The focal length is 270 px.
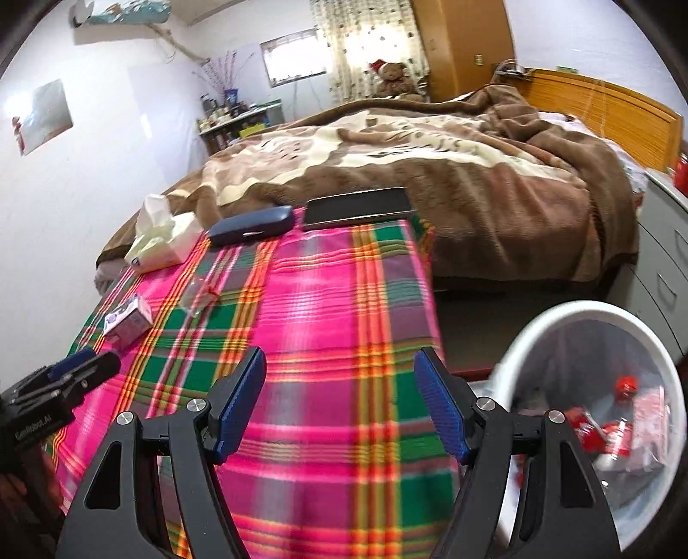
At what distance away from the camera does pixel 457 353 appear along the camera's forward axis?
527mm

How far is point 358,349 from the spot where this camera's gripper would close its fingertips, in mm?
80

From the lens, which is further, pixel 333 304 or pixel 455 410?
pixel 333 304

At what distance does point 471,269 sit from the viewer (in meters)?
0.511

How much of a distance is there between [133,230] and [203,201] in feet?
0.791

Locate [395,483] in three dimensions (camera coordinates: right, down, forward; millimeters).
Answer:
(36, 120, 126)

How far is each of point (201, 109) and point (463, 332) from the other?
272.8 cm

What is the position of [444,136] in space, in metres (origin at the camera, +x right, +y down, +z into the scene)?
(0.322, -0.448, 0.654)

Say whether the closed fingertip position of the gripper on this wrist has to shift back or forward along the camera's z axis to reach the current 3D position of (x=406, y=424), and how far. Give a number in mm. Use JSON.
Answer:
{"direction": "forward", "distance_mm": 24}

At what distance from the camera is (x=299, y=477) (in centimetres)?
13.9

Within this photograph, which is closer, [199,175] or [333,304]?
[333,304]

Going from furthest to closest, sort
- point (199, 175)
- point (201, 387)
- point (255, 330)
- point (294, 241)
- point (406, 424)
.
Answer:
point (199, 175) > point (294, 241) > point (255, 330) > point (201, 387) > point (406, 424)

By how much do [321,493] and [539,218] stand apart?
624 mm

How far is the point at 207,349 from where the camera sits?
9.38 inches

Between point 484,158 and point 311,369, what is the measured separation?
620mm

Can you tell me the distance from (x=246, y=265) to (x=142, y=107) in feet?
6.567

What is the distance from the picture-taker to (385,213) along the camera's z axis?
0.336 metres

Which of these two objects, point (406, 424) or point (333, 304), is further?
point (333, 304)

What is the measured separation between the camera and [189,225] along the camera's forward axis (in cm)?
39.9

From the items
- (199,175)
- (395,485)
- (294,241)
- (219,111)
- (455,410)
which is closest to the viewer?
(455,410)

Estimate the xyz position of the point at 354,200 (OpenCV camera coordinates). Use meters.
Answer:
(0.025, -0.125, 0.374)

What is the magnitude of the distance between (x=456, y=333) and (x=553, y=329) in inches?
15.94

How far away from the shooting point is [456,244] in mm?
492

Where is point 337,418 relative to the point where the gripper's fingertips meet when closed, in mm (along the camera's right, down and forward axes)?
(-1, 55, 38)

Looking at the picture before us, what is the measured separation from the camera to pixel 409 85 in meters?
1.793

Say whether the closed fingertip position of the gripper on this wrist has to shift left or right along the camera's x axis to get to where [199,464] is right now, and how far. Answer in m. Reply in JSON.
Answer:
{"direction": "left", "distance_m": 0.036}

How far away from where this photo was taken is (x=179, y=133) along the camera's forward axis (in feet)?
5.418
